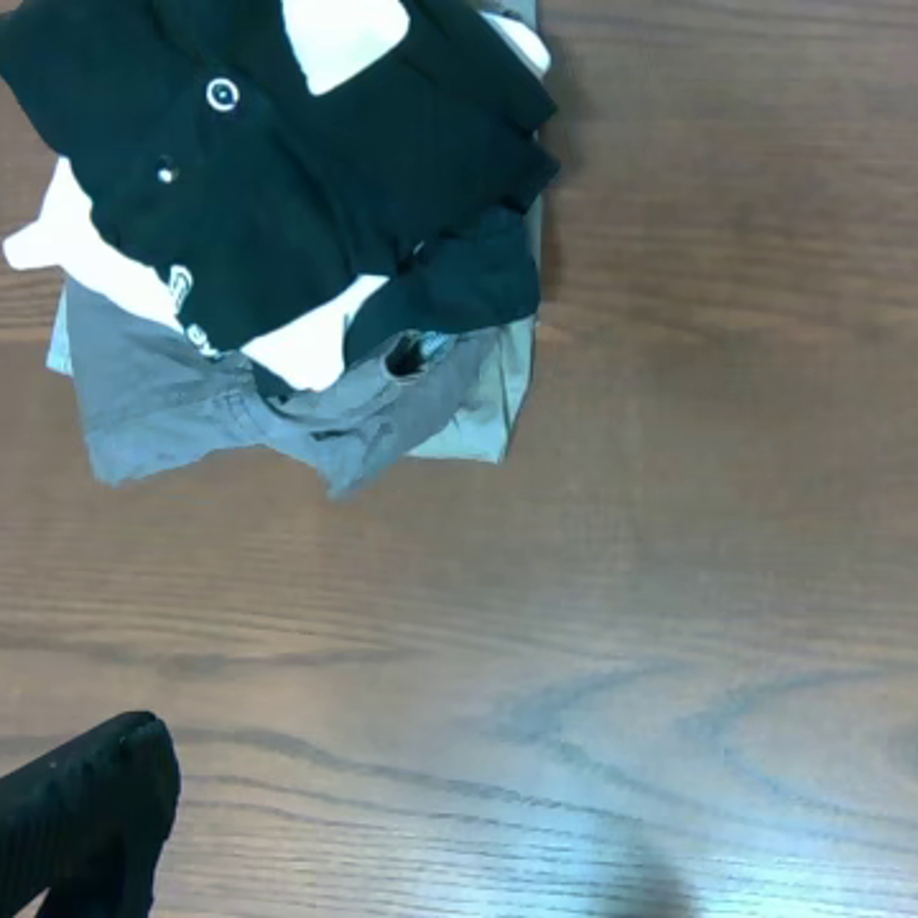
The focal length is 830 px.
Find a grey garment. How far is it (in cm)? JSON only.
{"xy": [172, 406], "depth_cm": 43.4}
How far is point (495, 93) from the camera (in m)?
0.380
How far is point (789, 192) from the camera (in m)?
0.490
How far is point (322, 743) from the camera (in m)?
0.469
